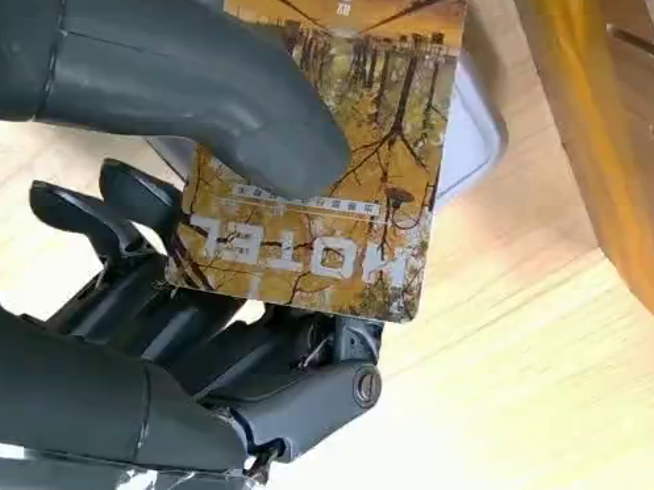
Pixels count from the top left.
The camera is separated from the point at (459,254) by 25cm.
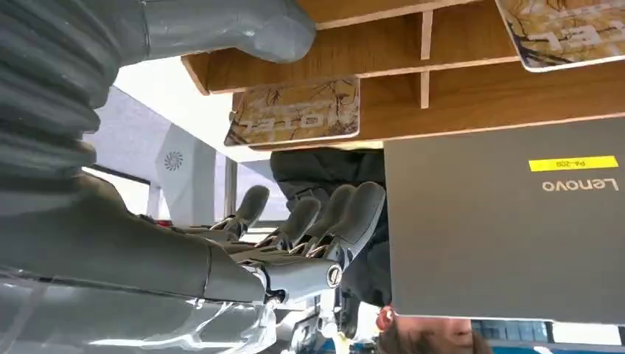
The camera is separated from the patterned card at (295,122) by 13cm.
